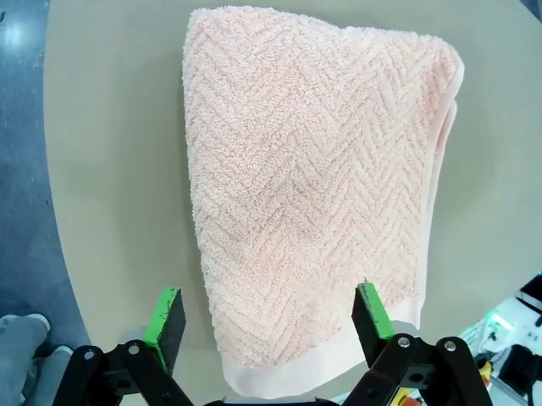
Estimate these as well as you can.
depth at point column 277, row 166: 0.161 m
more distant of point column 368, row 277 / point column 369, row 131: point column 368, row 277
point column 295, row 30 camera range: 0.153 m
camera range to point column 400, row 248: 0.214 m
